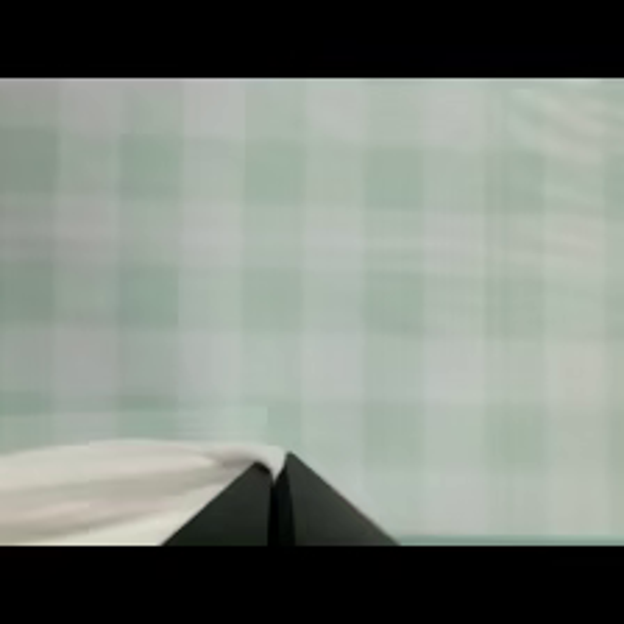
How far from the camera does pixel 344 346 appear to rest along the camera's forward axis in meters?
0.42

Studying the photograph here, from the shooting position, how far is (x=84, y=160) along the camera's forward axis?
416mm

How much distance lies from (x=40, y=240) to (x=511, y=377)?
1.046 feet

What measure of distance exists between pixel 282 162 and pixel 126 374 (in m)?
0.17

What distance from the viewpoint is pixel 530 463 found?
1.361 ft

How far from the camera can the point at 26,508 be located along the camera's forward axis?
0.40 metres

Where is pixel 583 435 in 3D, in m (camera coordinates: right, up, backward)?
(0.204, -0.058, -0.417)

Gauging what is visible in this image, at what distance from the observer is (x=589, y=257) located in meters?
0.43

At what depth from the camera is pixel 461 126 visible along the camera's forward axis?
1.401ft

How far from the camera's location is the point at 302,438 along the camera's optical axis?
1.348 feet

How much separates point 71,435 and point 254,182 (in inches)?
7.97

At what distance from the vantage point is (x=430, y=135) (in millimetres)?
426

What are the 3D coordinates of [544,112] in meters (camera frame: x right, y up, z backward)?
(0.184, 0.158, -0.432)

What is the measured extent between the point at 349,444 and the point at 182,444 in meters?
0.11

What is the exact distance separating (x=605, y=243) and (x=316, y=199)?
196mm

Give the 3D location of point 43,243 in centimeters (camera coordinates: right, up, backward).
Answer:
(-14.7, 6.7, -41.3)

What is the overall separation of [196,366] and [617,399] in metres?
0.28

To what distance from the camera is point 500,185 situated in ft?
1.40
